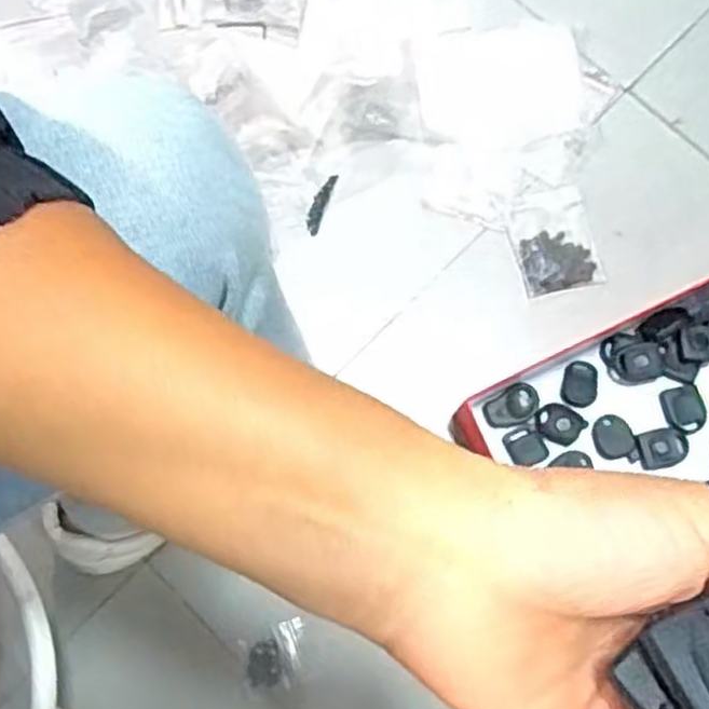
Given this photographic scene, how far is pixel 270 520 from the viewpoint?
0.18 metres

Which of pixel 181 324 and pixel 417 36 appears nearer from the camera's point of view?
pixel 181 324

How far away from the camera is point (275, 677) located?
624 mm

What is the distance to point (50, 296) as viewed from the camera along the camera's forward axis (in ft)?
0.61

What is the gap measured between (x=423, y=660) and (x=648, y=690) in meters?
0.05

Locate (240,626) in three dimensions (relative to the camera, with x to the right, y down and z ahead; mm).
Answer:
(-93, 219, 637)

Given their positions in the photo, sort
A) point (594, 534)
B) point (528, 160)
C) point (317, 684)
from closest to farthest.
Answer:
point (594, 534), point (317, 684), point (528, 160)

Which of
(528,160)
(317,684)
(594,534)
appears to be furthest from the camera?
(528,160)

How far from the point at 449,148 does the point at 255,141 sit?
6.87 inches

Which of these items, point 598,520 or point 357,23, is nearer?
point 598,520

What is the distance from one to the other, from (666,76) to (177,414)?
71.7 cm

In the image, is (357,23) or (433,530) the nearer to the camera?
(433,530)

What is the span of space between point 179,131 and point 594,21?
63.3cm

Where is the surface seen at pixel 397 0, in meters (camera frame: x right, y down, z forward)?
(0.038, -0.324, 0.766)

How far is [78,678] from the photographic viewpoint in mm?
624

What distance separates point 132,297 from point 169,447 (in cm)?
3.9

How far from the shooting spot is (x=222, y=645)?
634 mm

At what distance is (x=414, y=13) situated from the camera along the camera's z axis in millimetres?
761

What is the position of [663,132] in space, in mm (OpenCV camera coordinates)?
(275, -198, 754)

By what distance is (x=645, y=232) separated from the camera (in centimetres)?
72.4

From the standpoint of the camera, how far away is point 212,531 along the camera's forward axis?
7.44 inches

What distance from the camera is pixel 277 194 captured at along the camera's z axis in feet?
2.37

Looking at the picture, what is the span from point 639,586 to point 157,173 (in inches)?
6.79
